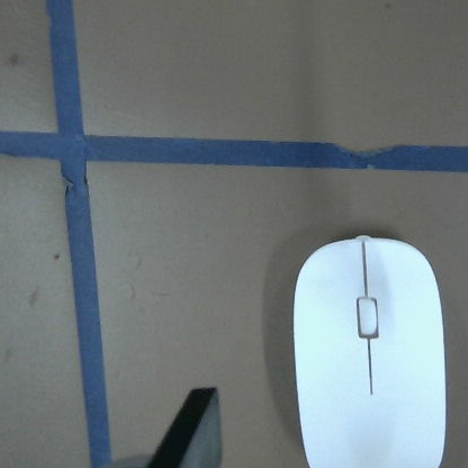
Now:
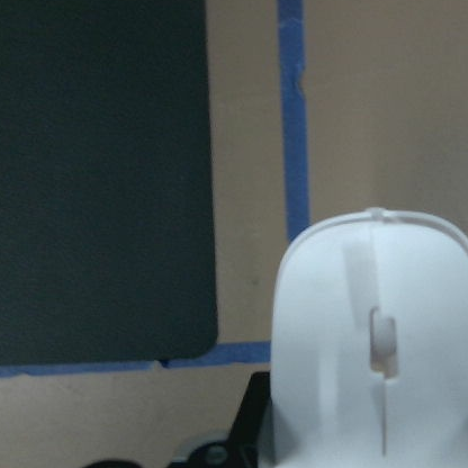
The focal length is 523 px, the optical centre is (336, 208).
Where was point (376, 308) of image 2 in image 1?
out of view
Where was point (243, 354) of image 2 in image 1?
[12, 149]
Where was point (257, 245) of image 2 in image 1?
[16, 20]
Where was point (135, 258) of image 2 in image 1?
out of view
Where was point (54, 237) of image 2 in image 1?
out of view
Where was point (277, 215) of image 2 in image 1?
out of view
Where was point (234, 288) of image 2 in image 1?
out of view
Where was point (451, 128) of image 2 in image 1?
out of view
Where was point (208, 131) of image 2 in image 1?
out of view
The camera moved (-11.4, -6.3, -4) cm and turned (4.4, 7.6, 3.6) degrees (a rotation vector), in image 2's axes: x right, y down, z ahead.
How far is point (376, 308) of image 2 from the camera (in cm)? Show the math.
Same point in image 1: out of view, so can't triangulate
Estimated depth ≈ 13.3 cm
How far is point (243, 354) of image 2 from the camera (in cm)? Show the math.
Same point in image 1: (12, 149)
Lens distortion: small
With the camera's turn undone = (12, 149) rotated by (-4.4, -7.6, -3.6) degrees = (-94, 210)
Disparity in x = -94 - 243 = -337 px
Pixels from centre = -94 - 336 = -430 px
Depth = (focal length * move right - pixels from centre * move ahead) / disparity = (523 * (-11.4) - (-430) * (-4)) / (-337) = (-5962.2 - 1720) / (-337) = -7682.2 / (-337) = 22.8 cm
